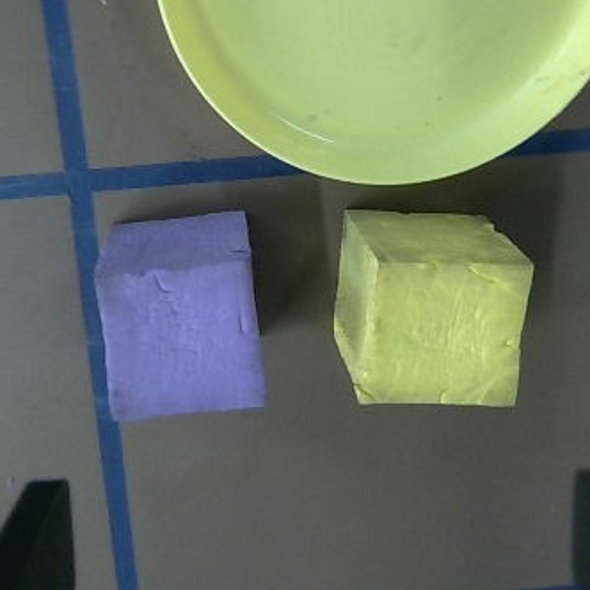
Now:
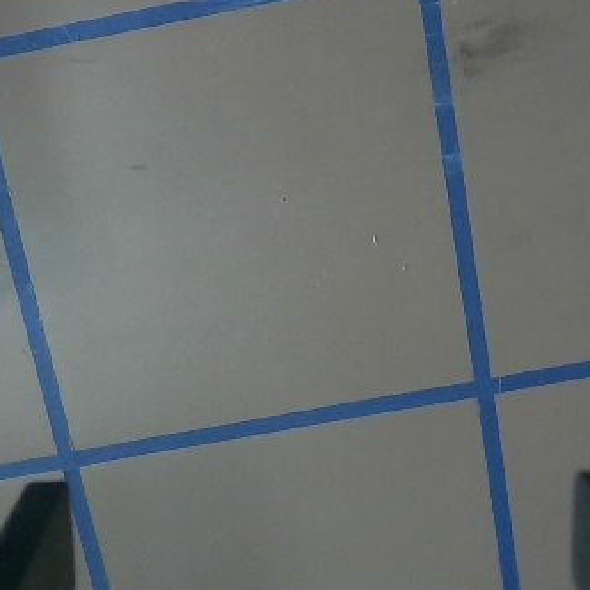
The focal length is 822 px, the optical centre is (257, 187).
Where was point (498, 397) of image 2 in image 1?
out of view
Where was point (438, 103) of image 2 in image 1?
[87, 340]
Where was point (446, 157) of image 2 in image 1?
[96, 398]
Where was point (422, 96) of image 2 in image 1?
[67, 331]
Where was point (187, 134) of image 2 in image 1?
out of view
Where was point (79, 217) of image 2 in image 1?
out of view
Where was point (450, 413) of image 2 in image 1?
out of view
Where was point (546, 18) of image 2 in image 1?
hidden
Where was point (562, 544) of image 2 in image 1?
out of view
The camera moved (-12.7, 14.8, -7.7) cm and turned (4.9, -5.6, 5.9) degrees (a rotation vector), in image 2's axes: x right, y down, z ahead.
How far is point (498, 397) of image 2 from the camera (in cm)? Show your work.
Match in image 1: out of view, so can't triangulate
Estimated depth ~ 47.2 cm
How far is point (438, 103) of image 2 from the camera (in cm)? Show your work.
Match in image 1: (87, 340)
Lens distortion: small
Without the rotation = (87, 340) rotated by (-4.9, 5.6, -5.9) degrees = (187, 424)
Shift in y = 424 - 103 = 321 px
Pixels from centre = 424 - 187 = 237 px
Depth = (focal length * move down - pixels from centre * move ahead) / shift = (822 * 14.8 - 237 * (-7.7)) / 321 = (12165.6 - (-1824.9)) / 321 = 13990.5 / 321 = 43.6 cm
